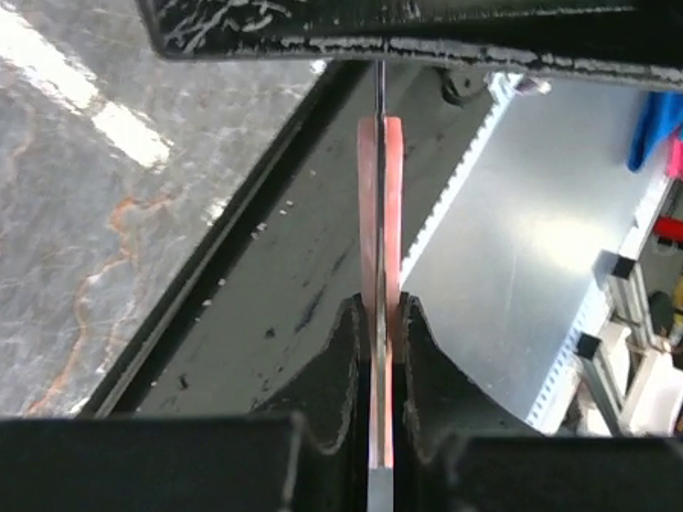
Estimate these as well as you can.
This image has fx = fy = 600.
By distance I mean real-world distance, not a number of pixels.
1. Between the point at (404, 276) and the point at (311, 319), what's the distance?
around 83 millimeters
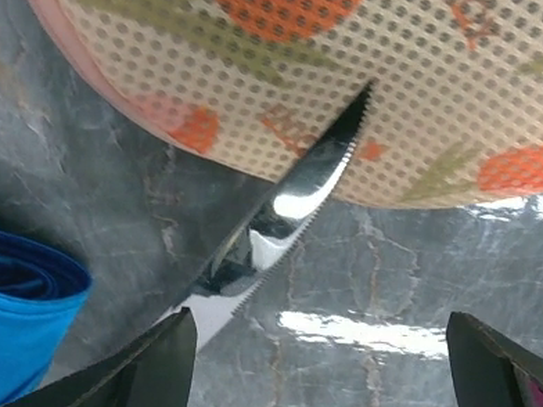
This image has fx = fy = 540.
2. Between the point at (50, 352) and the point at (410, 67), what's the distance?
around 148 millimeters
